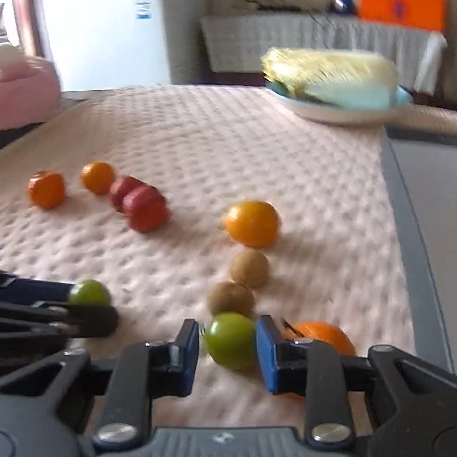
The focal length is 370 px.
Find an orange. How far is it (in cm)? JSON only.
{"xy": [250, 221], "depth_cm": 24.1}
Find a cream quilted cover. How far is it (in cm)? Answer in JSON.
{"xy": [215, 148], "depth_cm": 39.0}
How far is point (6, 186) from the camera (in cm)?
36.5
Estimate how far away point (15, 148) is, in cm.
46.0
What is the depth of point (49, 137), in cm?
47.3
